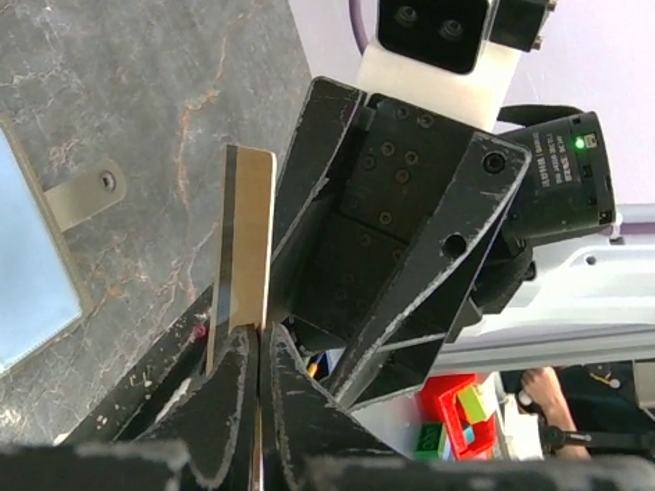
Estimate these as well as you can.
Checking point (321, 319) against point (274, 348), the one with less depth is point (274, 348).
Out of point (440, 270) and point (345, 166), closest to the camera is point (440, 270).
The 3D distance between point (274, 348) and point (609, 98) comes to 63 cm.
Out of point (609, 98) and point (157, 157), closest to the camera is point (157, 157).
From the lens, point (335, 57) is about 70 cm away.
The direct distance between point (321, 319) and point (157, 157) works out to 19 cm.
